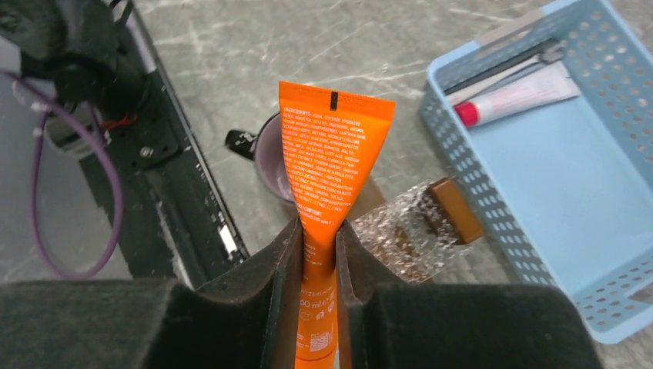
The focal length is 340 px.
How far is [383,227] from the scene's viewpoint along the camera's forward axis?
0.974 ft

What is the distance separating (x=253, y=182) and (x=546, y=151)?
0.349 metres

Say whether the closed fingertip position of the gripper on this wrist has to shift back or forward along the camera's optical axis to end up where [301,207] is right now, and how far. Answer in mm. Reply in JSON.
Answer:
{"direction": "back", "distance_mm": 20}

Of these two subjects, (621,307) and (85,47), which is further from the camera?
(621,307)

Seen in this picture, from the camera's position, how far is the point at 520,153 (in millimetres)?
395

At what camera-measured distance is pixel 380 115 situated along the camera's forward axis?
4.58 inches

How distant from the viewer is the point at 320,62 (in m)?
0.421

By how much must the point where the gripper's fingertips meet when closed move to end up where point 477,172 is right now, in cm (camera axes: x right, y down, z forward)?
(15.1, -2.9, 18.4)

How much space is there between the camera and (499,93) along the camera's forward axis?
1.262 ft

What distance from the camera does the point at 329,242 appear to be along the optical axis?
0.127 m

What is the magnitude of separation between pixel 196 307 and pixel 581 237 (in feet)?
1.484

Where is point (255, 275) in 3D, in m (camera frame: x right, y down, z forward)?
(-0.019, 0.023, 0.082)

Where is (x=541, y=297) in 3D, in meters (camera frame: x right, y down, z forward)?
(0.020, 0.011, 0.032)

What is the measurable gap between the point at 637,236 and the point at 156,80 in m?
0.597

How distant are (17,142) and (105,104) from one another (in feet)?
0.465

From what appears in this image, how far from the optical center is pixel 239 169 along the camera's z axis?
0.395m

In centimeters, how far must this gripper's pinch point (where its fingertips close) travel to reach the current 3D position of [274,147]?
17.3

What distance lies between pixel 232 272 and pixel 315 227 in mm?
45

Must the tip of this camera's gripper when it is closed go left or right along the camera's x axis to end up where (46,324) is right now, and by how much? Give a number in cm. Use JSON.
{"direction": "left", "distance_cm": 2.1}

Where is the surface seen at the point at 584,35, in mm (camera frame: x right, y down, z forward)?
(286, -167, 374)

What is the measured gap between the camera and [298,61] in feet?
1.384

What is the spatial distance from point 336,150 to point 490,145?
0.334 meters

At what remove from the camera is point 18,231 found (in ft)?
1.241

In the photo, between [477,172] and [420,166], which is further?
[420,166]

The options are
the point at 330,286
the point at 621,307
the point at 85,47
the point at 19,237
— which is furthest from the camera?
the point at 19,237

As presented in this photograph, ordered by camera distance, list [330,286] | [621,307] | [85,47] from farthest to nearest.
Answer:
[621,307] → [85,47] → [330,286]

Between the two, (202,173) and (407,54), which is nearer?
(202,173)
